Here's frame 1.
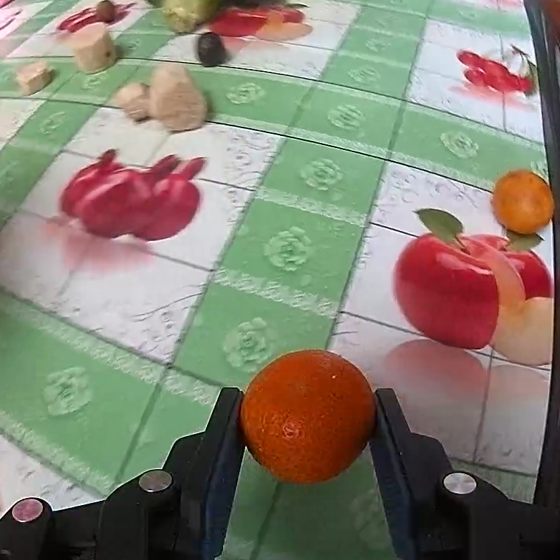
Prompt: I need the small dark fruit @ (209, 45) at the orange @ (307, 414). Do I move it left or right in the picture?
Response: Right.

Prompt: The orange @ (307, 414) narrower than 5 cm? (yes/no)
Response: Yes.

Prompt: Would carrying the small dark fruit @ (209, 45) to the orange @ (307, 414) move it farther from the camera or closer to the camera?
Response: Closer.

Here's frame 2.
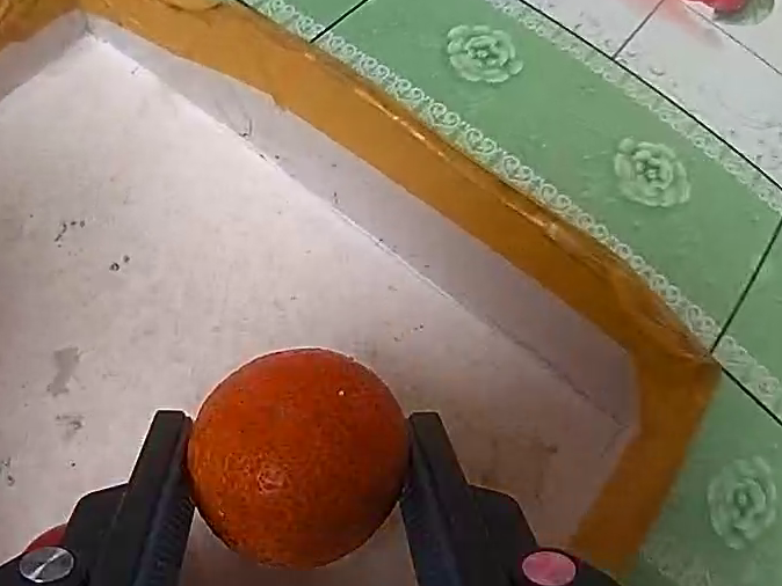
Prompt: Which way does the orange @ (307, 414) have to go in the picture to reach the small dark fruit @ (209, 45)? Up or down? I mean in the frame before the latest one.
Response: Up.

